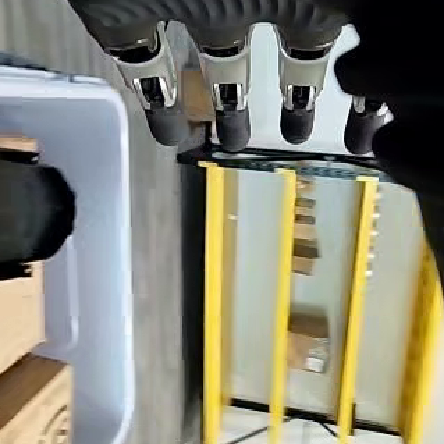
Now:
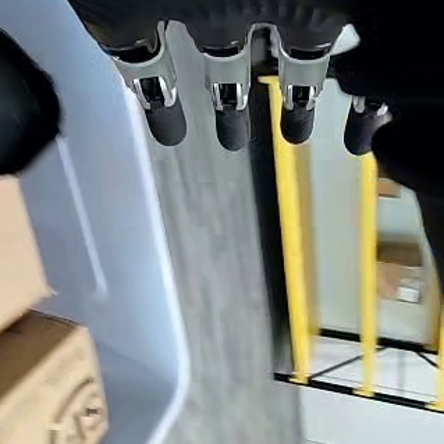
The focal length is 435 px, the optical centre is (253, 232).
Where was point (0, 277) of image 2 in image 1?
[23, 318]
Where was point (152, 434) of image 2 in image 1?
out of view
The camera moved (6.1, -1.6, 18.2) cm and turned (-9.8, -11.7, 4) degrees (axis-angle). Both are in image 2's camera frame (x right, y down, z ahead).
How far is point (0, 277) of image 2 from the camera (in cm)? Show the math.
Same point in image 1: (23, 318)
Lens distortion: small
Without the rotation = (23, 318) rotated by (9.8, 11.7, -4) degrees = (134, 250)
Disparity in x = 134 - 0 = 134 px
Pixels from centre = 134 - 253 = -119 px
Depth = (focal length * move right - pixels from centre * move ahead) / disparity = (435 * 6.1 - (-119) * 18.2) / 134 = (2653.5 - (-2165.8)) / 134 = 4819.3 / 134 = 36.0 cm
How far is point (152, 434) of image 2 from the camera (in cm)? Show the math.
Same point in image 1: out of view, so can't triangulate
Depth: about 46.9 cm
